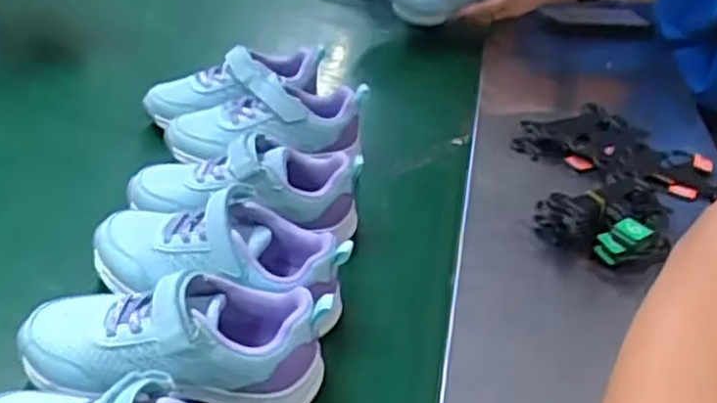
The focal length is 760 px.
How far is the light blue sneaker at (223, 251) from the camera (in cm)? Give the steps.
Edge pixels: (93, 235), (340, 287)
Real size across the line of sight ≈ 17.7 cm
Size in the image = √((340 − 93)² + (287 − 235)²) = 252 px
Distance = focal length × real size ÷ size in the image = 760 × 17.7 ÷ 252 = 53.4 cm
